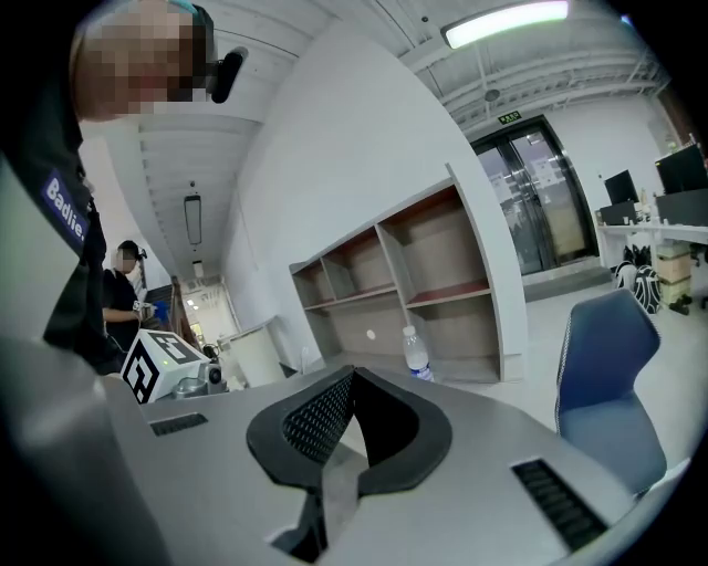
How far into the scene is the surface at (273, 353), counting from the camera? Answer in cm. 121.2 centimeters, roughly.
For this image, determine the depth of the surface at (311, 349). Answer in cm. Approximately 123.2 centimeters.
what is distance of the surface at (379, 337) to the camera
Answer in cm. Somewhere near 76.2 centimeters.
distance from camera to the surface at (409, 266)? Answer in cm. About 57.6 centimeters from the camera.
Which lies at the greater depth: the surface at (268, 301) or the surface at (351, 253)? The more distant is the surface at (268, 301).
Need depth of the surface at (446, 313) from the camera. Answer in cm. 53.6 centimeters.
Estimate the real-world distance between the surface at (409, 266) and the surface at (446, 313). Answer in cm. About 20.9 centimeters.
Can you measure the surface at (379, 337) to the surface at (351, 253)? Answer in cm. Estimated: 41.3 centimeters.
